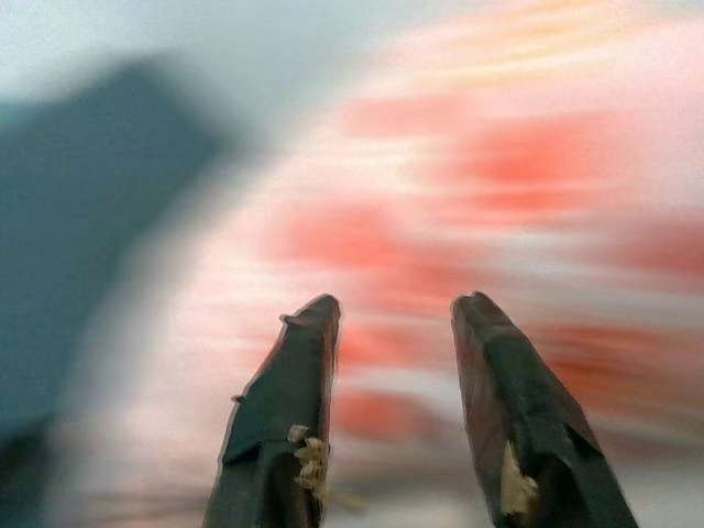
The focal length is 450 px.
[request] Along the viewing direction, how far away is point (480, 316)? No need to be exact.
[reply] 0.09 m
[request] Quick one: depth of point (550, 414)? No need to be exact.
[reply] 0.07 m
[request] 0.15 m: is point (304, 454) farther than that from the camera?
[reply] nope
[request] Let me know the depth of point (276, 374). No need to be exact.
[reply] 0.08 m
